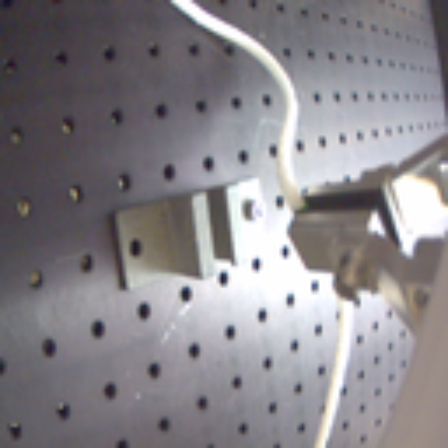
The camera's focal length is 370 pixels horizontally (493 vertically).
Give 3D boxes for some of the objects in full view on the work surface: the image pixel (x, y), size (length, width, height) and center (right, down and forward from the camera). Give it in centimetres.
1. metal bracket: [187, 236], [8.5, 3.0, 2.9], [-0.9, 0.2, 18.3] cm

